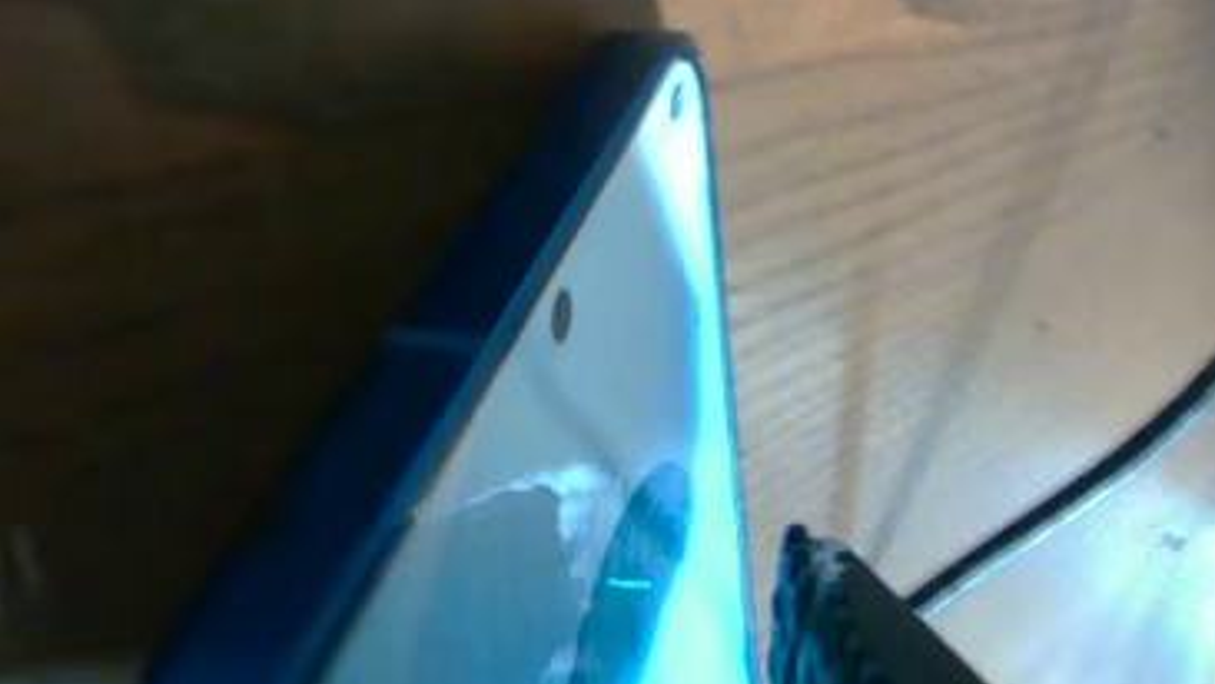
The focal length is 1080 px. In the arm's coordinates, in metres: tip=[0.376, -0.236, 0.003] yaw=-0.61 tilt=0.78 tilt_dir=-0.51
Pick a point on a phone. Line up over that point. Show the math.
Phone: at (463, 649)
Spot straight below the gripper: (469, 525)
Error right in the picture ≈ -0.018 m
Error up in the picture ≈ 0.012 m, after correcting for the viewing angle (in raw pixels, the point is below the landing spot)
Picture right, in the arm's axes = (cos(yaw), sin(yaw)) = (cos(-0.61), sin(-0.61)) = (0.820, -0.573)
Picture up, in the arm's axes = (-sin(yaw), cos(yaw)) = (0.573, 0.820)
Move = error right * picture right + error up * picture up = -0.018 * (0.820, -0.573) + 0.012 * (0.573, 0.820) = (-0.008, 0.020) m
Goal = tip + move = (0.376, -0.236) + (-0.008, 0.020) = (0.368, -0.216) m
Distance to move = sqrt((-0.008)^2 + 0.020^2) = 0.022 m
Lined up before the move (within 0.02 m)? 0.022 >= 0.02, so no
